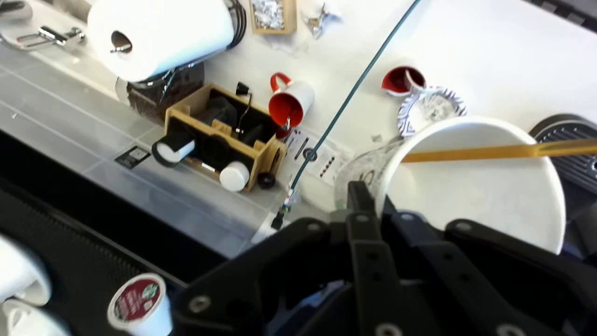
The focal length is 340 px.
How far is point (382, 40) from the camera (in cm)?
76.4
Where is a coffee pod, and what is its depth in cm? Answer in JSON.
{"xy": [140, 304], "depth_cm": 30.4}
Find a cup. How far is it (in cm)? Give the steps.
Location: (293, 98)
Endpoints: (270, 98), (313, 102)
Span in pixels = sqrt((313 - 270)**2 + (102 - 98)**2) = 43 px
Physical span ~ 11.0 cm
Distance = focal length * physical span / span in pixels = 340 * 11.0 / 43 = 87.0 cm
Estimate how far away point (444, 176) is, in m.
0.223
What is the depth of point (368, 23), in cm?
75.5
